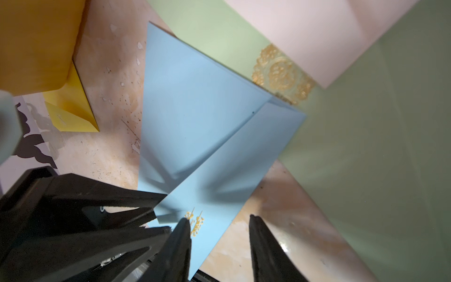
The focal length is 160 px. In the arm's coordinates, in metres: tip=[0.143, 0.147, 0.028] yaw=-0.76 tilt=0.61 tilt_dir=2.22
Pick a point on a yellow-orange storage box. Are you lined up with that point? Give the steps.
Yellow-orange storage box: pixel (36, 43)
Going straight down, the gripper lands at: (236, 205)
Gap right in the picture: about -0.190 m
Gap up in the picture: about 0.102 m
Picture right, in the arm's axes = (cos(yaw), sin(yaw)) = (cos(-0.76), sin(-0.76)) = (0.725, -0.689)
Picture up, in the arm's axes = (-sin(yaw), cos(yaw)) = (0.689, 0.725)
Move = gap right * picture right + gap up * picture up = -0.190 * (0.725, -0.689) + 0.102 * (0.689, 0.725) = (-0.067, 0.205) m
Goal = tip + move = (0.143, 0.147) + (-0.067, 0.205) = (0.076, 0.352) m
Length of the move = sqrt((-0.067)^2 + 0.205^2) = 0.216 m
Lined up (within 0.02 m)? 0.216 >= 0.02, so no
